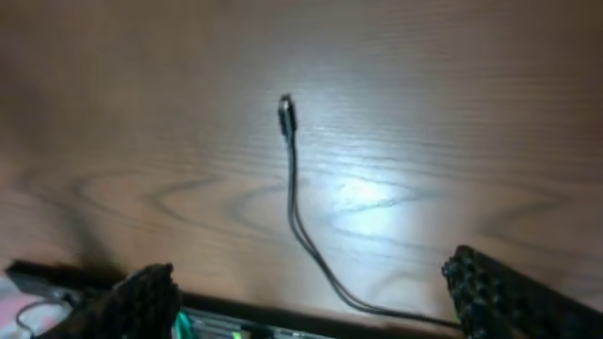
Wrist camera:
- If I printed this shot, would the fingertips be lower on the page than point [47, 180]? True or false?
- True
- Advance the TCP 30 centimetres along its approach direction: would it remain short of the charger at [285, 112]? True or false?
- False
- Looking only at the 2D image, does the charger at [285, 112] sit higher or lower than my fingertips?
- Higher
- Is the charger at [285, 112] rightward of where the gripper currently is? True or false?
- False
